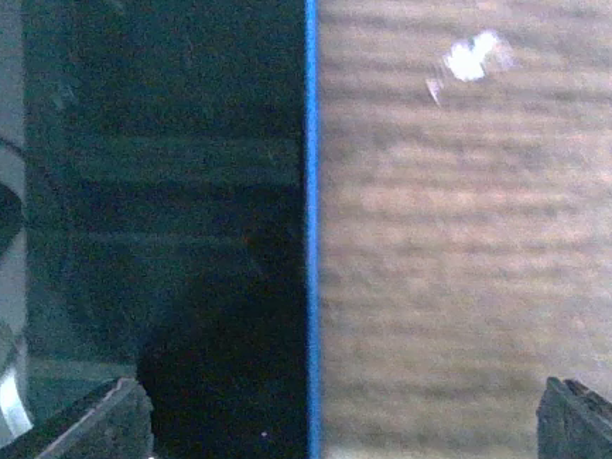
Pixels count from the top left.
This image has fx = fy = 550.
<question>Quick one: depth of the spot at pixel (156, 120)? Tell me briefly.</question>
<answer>Close to 3.8 inches.</answer>
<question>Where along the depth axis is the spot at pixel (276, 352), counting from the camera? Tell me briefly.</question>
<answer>3.9 inches from the camera.</answer>
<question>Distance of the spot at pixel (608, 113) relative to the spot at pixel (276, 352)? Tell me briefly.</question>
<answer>Straight line: 2.9 inches.</answer>
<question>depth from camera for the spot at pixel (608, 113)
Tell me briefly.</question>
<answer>3.7 inches or so.</answer>
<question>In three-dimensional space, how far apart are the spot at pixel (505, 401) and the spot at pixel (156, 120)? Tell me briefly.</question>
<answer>The distance is about 3.2 inches.</answer>
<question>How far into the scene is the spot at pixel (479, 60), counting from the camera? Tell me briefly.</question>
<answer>It's 3.8 inches away.</answer>
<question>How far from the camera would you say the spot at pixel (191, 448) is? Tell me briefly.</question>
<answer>I'd say 4.1 inches.</answer>
